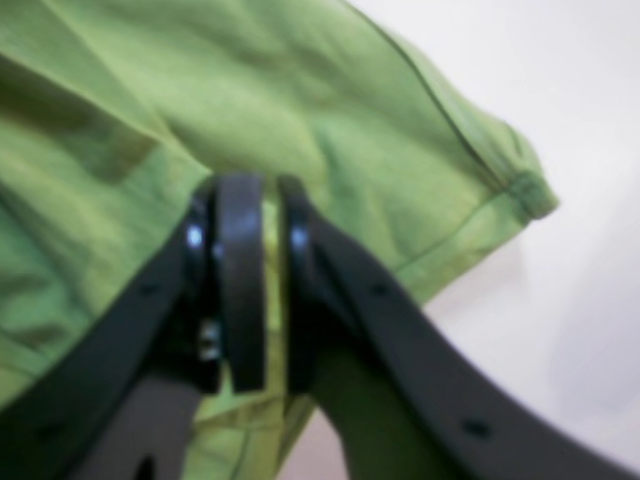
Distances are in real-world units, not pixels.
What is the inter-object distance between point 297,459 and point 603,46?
0.205m

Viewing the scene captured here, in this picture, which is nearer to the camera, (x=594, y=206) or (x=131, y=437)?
(x=131, y=437)

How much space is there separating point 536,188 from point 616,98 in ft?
0.300

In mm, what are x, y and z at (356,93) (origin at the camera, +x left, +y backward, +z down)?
(-10, -159, -45)

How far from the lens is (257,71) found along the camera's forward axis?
0.153m

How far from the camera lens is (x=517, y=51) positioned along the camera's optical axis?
20.7 centimetres

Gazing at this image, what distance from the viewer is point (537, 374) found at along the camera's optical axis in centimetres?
22.4

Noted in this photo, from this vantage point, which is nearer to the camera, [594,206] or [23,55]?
[23,55]

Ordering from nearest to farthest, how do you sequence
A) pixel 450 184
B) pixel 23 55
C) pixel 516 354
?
1. pixel 23 55
2. pixel 450 184
3. pixel 516 354

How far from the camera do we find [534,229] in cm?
21.7

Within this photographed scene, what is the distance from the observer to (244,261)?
89 millimetres

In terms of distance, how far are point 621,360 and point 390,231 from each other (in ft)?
0.490

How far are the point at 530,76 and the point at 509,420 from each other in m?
0.181

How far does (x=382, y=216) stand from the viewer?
6.26 inches

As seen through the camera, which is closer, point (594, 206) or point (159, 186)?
point (159, 186)

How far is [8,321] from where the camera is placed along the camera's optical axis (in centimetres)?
13.4

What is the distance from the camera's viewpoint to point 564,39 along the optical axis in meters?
0.214

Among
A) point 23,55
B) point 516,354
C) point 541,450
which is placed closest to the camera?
point 541,450

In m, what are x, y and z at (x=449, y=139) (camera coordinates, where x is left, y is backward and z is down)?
(-0.039, -0.163, -0.031)

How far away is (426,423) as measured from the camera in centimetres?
6.1

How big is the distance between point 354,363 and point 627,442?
226 millimetres

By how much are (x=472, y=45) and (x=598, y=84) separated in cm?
6.2

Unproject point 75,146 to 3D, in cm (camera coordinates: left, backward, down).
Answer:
(6.7, -13.5, -2.6)
